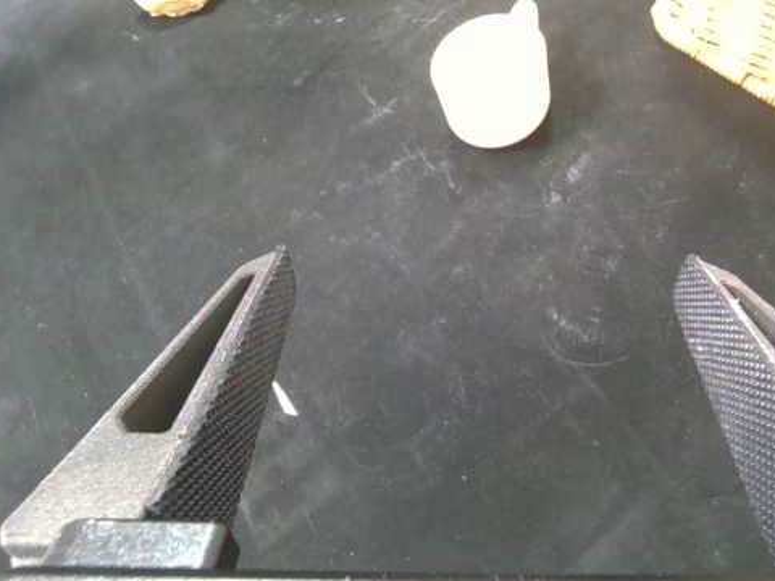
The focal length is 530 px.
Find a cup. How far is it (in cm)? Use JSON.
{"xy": [491, 84], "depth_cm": 24.4}
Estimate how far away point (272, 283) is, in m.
0.11
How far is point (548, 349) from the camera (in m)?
0.23
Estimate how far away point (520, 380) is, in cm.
23.0
